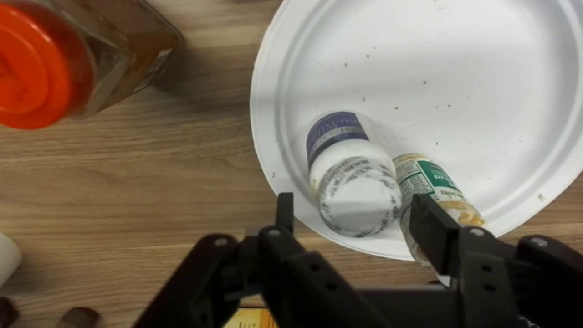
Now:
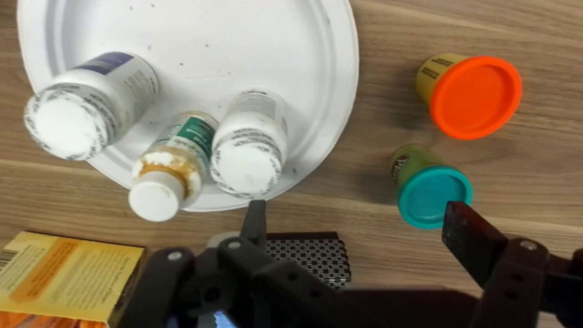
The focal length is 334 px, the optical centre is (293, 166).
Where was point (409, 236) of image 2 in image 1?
out of view
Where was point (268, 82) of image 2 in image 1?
[493, 105]
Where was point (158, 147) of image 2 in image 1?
hidden
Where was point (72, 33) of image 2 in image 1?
[290, 104]
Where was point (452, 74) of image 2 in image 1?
out of view
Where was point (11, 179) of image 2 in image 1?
hidden
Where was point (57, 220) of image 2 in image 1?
hidden
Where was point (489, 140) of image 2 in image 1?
out of view
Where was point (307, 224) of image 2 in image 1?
hidden
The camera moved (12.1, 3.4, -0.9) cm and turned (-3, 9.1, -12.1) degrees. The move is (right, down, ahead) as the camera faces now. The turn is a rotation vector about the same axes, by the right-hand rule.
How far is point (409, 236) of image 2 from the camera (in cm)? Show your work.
Same point in image 1: out of view, so can't triangulate
Estimated depth: about 32.4 cm
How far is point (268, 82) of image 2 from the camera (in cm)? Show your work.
Same point in image 1: (493, 105)
Lens distortion: small
Corrected for the turn = (493, 105) rotated by (3, -9.1, 12.1) degrees = (437, 127)
Disparity in x = 437 - 268 = 169 px
Pixels from centre = 437 - 293 = 144 px
Depth = (focal length * move right - pixels from centre * move ahead) / disparity = (334 * 12.1 - 144 * (-0.9)) / 169 = (4041.4 - (-129.6)) / 169 = 4171 / 169 = 24.7 cm
